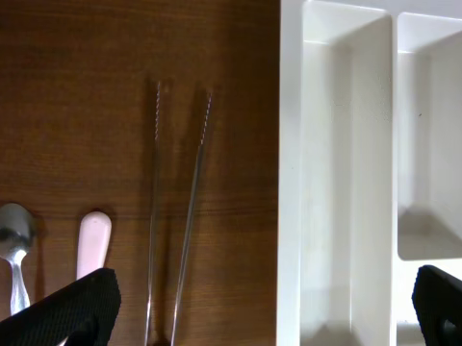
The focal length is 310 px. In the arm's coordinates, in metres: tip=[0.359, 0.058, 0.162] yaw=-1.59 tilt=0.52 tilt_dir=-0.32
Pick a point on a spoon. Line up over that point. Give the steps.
Spoon: at (12, 234)
Where the gripper would land: (231, 222)
Offset right in the picture ≈ -0.163 m
Offset up in the picture ≈ -0.009 m
Picture right, in the arm's axes = (cos(yaw), sin(yaw)) = (cos(-1.59), sin(-1.59)) = (-0.019, -1.000)
Picture up, in the arm's axes = (-sin(yaw), cos(yaw)) = (1.000, -0.019)
Move = offset right · picture right + offset up · picture up = -0.163 · (-0.019, -1.000) + (-0.009) · (1.000, -0.019) = (-0.006, 0.163) m
New position = tip + move = (0.359, 0.058) + (-0.006, 0.163) = (0.353, 0.221) m
Length of the move = √((-0.006)² + 0.163²) = 0.163 m
Lined up before the move (within 0.02 m)? 0.163 ≥ 0.02, so no
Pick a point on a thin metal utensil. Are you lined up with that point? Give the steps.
Thin metal utensil: at (200, 149)
Where the gripper would land: (231, 222)
Offset right in the picture ≈ -0.026 m
Offset up in the picture ≈ 0.061 m
Picture right, in the arm's axes = (cos(yaw), sin(yaw)) = (cos(-1.59), sin(-1.59)) = (-0.019, -1.000)
Picture up, in the arm's axes = (-sin(yaw), cos(yaw)) = (1.000, -0.019)
Move = offset right · picture right + offset up · picture up = -0.026 · (-0.019, -1.000) + 0.061 · (1.000, -0.019) = (0.061, 0.025) m
New position = tip + move = (0.359, 0.058) + (0.061, 0.025) = (0.420, 0.083) m
Length of the move = √(0.061² + 0.025²) = 0.066 m
Lined up (within 0.02 m)? 0.066 ≥ 0.02, so no
